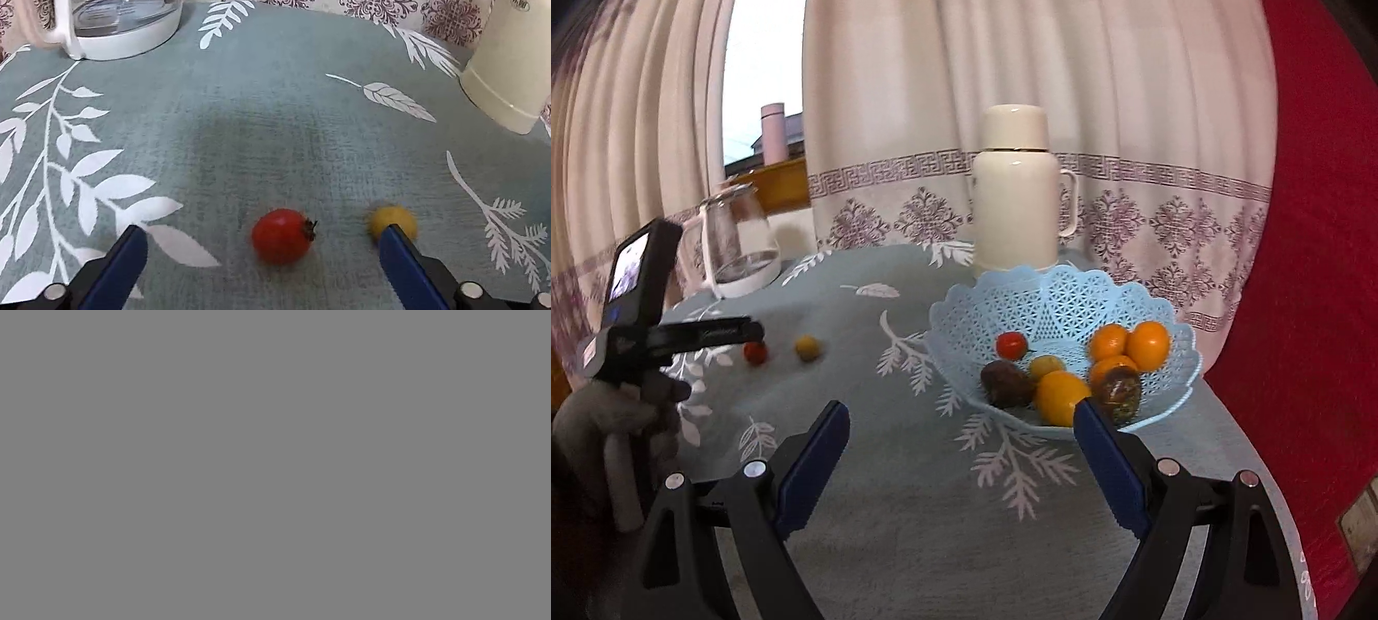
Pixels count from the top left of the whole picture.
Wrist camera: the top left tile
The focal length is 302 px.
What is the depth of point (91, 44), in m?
0.261
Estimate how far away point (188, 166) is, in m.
0.185
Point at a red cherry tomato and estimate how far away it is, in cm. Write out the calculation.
Location: (282, 235)
Opposite edges: (251, 232), (312, 242)
Size in pixels = √((312 − 251)² + (242 − 232)²) = 62 px
Actual size ≈ 3.0 cm
Distance = focal length × actual size / size in pixels = 302 × 3.0 / 62 = 14.6 cm
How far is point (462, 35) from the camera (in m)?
0.453
